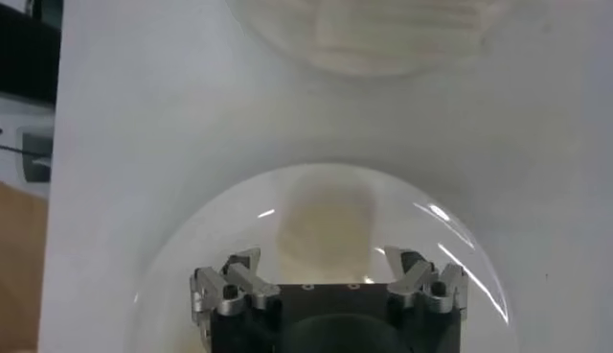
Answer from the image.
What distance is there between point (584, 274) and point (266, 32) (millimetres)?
357 millimetres

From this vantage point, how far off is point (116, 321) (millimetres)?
265 millimetres

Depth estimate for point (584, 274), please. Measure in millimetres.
282 millimetres

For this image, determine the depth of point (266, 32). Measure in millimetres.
281 millimetres

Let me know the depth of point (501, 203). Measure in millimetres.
281 millimetres

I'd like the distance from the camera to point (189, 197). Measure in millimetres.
272 millimetres

